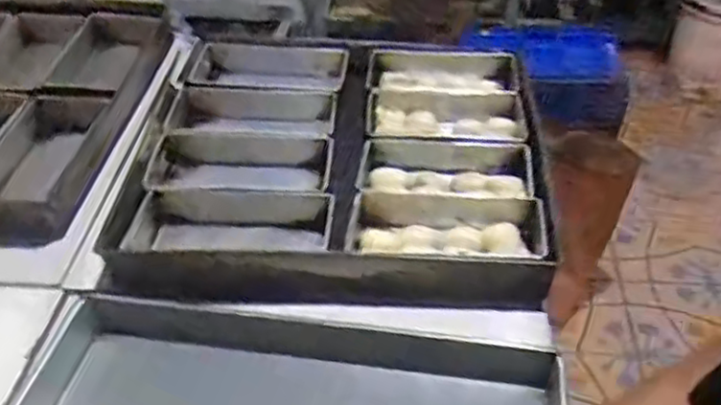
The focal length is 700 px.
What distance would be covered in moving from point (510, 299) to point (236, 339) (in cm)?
27.6

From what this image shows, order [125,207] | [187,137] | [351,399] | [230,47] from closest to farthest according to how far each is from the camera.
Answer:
[351,399], [125,207], [187,137], [230,47]

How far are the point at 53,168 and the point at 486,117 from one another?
559 millimetres

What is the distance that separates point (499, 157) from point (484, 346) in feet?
0.964

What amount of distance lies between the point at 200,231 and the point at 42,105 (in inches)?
11.03

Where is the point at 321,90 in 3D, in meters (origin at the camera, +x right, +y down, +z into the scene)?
(-0.050, -0.148, 0.930)

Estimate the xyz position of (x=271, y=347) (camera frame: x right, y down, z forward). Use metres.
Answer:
(-0.085, 0.139, 0.674)

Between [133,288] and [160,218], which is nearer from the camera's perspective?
[133,288]

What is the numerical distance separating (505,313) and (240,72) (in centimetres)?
55.8

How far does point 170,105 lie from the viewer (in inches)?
35.17

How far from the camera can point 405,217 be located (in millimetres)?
783

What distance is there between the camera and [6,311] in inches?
28.41

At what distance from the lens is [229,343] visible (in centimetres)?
67.8

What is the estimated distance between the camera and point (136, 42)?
3.458ft

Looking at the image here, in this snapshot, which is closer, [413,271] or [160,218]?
[413,271]

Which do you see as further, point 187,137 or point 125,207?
point 187,137

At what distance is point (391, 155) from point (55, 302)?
0.403m

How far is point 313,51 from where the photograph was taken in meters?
1.023

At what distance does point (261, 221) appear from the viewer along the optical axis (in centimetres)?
79.2

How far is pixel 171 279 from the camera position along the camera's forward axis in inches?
28.29

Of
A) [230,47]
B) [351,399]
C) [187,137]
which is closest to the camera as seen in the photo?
[351,399]

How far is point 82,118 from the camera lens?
2.971ft

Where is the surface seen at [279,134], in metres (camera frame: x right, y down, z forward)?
(-0.098, -0.083, 0.864)
